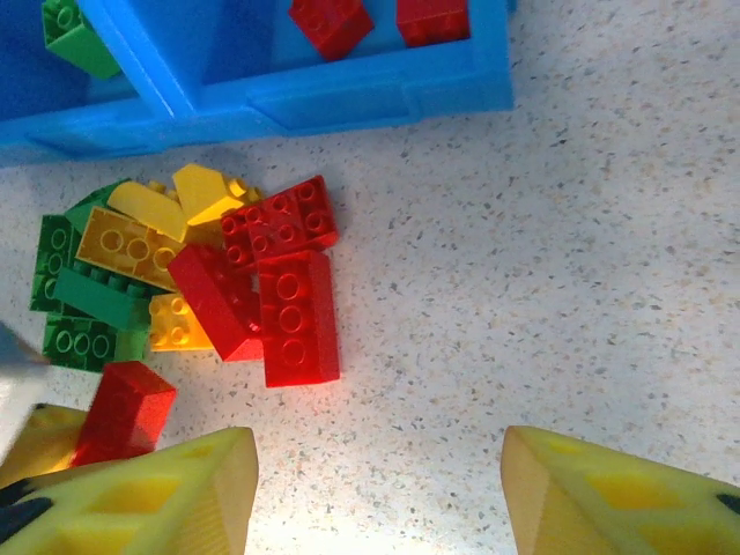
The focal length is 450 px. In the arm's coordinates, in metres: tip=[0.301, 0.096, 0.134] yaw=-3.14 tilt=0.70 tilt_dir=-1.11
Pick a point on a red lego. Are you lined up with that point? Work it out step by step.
Red lego: pixel (130, 409)
Spot straight below the gripper: (470, 396)
Error right in the image ~ -0.149 m
Error up in the image ~ -0.007 m
Image right, in the arm's axes = (cos(yaw), sin(yaw)) = (cos(-3.14), sin(-3.14)) = (-1.000, -0.002)
Image up, in the arm's axes = (-sin(yaw), cos(yaw)) = (0.002, -1.000)
Move = error right * image right + error up * image up = -0.149 * (-1.000, -0.002) + (-0.007) * (0.002, -1.000) = (0.149, 0.007) m
Target = tip + move = (0.301, 0.096) + (0.149, 0.007) = (0.450, 0.103) m
Length of the move = sqrt(0.149**2 + 0.007**2) = 0.149 m
Lined up (within 0.02 m)? 0.149 >= 0.02, so no
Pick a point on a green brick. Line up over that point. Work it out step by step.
Green brick: pixel (81, 343)
Spot straight below the gripper: (470, 396)
Error right in the image ~ -0.229 m
Error up in the image ~ 0.025 m
Image right, in the arm's axes = (cos(yaw), sin(yaw)) = (cos(-3.14), sin(-3.14)) = (-1.000, -0.002)
Image up, in the arm's axes = (-sin(yaw), cos(yaw)) = (0.002, -1.000)
Move = error right * image right + error up * image up = -0.229 * (-1.000, -0.002) + 0.025 * (0.002, -1.000) = (0.229, -0.025) m
Target = tip + move = (0.301, 0.096) + (0.229, -0.025) = (0.530, 0.071) m
Length of the move = sqrt(0.229**2 + (-0.025)**2) = 0.230 m
Already lined up (within 0.02 m)? 0.230 >= 0.02, so no
